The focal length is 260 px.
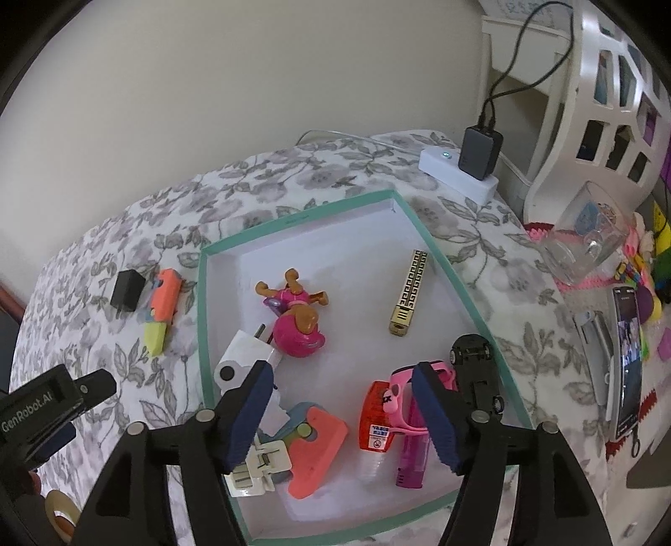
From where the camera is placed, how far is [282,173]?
1.187ft

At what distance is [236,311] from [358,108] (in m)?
0.417

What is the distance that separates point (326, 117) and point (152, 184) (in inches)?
15.73

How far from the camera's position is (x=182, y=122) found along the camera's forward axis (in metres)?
0.338

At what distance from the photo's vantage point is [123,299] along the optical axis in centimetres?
24.4

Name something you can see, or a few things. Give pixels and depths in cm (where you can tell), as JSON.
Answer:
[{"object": "gold patterned rectangular bar", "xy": [409, 298], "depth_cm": 20.7}, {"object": "white power strip", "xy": [457, 177], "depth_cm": 29.5}, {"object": "white plug adapter", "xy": [241, 357]}, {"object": "red small bottle", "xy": [376, 420], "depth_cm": 16.3}, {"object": "black toy car", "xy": [476, 372], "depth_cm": 16.7}, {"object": "shallow teal-rimmed white tray", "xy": [436, 252], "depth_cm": 22.7}]

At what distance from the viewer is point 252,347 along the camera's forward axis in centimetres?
19.4

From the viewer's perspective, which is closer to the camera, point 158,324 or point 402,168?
point 158,324

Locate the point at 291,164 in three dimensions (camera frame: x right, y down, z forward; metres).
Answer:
(-0.078, -0.210, 0.371)

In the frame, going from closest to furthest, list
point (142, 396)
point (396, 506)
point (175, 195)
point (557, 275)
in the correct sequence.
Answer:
point (396, 506) → point (142, 396) → point (557, 275) → point (175, 195)

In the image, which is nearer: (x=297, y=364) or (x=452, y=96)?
(x=297, y=364)

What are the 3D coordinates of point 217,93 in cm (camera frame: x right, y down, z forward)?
(-21.8, -36.2, 31.4)

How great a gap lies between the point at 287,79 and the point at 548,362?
0.545m

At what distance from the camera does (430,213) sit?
288 mm

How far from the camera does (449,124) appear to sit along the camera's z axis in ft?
1.376

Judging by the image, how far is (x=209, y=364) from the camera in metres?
0.199

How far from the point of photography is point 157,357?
0.227m

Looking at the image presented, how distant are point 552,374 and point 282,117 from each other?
54.8cm
